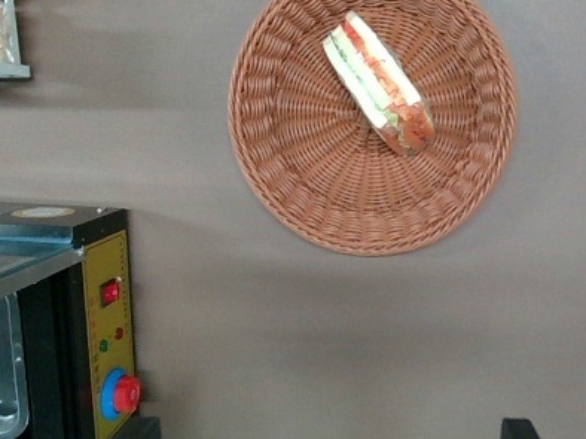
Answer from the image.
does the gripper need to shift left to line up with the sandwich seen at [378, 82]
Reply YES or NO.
NO.
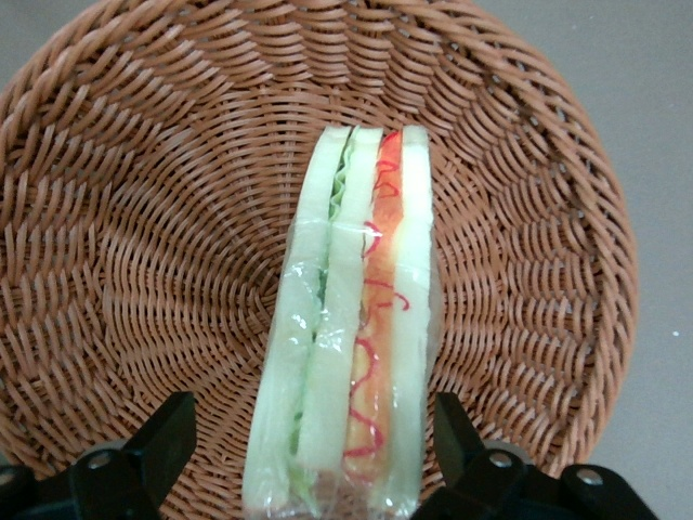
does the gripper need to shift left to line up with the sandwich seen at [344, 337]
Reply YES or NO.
NO.
